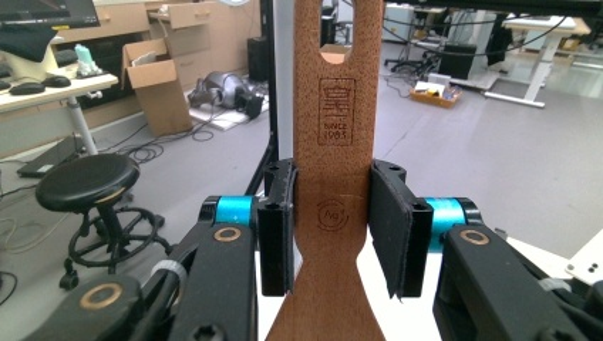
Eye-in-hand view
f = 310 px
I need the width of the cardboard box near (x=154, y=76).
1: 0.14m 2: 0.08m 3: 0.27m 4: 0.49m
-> 3: 0.27m
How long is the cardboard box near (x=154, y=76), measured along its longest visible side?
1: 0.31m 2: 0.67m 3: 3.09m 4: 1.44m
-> 2: 0.67m
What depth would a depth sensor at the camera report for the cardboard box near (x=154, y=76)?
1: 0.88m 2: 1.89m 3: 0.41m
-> 2: 1.89m
